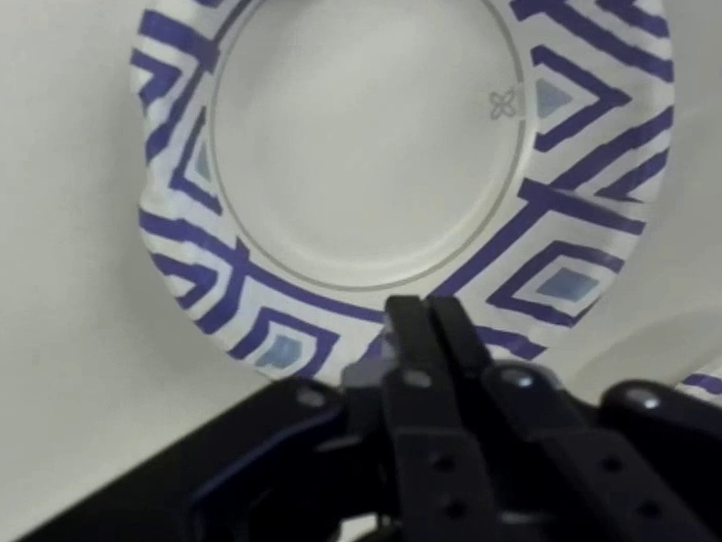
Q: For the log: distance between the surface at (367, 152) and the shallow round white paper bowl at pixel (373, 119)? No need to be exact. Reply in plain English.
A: Approximately 10mm.
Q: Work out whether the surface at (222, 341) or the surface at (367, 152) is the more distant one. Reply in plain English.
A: The surface at (367, 152) sits farther back.
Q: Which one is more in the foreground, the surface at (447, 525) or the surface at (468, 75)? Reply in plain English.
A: It's the surface at (447, 525).
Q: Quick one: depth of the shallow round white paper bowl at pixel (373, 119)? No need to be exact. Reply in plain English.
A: Roughly 227mm from the viewpoint.
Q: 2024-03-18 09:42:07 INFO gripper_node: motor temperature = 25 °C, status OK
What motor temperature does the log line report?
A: 25 °C
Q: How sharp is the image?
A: Somewhat soft and slightly blurry
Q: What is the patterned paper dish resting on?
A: It is resting on a plain white or pale surface.
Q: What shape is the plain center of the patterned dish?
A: Round
